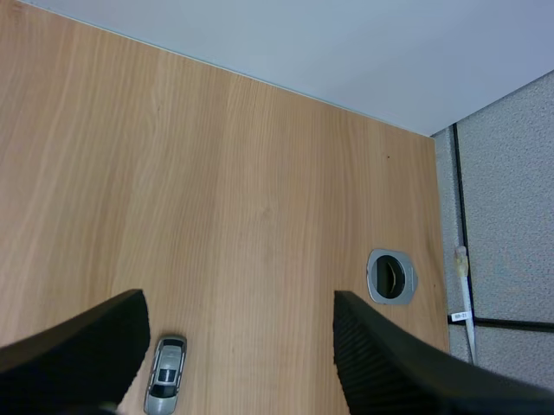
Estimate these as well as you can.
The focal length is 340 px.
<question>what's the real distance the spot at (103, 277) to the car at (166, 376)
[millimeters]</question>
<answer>roughly 105 mm</answer>
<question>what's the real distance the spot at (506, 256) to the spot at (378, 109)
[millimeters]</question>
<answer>roughly 245 mm</answer>
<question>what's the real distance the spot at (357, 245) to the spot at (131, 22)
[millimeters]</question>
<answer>roughly 356 mm</answer>
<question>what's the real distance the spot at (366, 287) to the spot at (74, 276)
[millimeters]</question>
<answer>roughly 318 mm</answer>
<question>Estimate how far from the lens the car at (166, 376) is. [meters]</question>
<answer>0.29 m or so.</answer>
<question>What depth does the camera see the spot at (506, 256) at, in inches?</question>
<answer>I'd say 16 in.</answer>
